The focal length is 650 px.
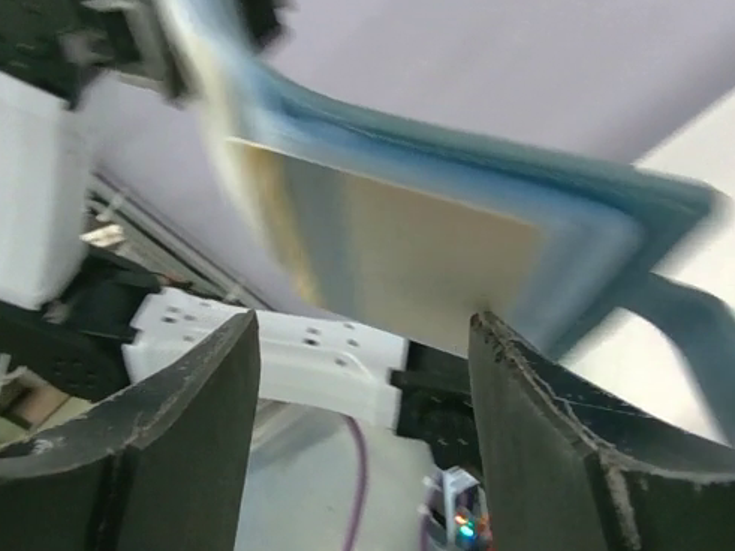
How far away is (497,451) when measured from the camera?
0.385 feet

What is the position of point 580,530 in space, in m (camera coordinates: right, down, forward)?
(0.024, 0.028, 0.073)

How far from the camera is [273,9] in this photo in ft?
0.73

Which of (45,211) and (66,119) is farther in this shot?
(45,211)

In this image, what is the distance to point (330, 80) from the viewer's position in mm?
666

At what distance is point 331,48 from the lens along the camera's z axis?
0.65m

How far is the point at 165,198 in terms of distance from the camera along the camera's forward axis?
747 mm

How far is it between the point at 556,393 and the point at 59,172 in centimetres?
35.5

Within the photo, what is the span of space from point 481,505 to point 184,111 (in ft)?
1.59

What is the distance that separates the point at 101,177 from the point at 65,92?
42.4 cm

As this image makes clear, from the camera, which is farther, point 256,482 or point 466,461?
point 256,482

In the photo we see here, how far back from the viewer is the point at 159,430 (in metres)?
0.08

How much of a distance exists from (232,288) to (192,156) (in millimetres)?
172

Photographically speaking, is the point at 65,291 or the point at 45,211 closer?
the point at 45,211

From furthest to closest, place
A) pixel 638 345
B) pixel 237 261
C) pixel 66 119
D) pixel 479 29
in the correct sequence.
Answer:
pixel 237 261
pixel 479 29
pixel 638 345
pixel 66 119

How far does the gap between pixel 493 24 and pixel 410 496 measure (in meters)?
0.46

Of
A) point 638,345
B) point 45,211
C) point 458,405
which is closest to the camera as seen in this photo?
point 45,211

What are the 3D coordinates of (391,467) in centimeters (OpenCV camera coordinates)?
(2.4, 19.0, 64.9)

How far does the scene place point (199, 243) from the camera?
2.555 ft

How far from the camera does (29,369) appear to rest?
1.513 ft

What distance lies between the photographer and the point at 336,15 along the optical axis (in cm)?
62.9

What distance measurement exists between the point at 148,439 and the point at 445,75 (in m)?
0.63

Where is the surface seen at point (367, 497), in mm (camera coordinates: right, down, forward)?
(0, 219, 647)
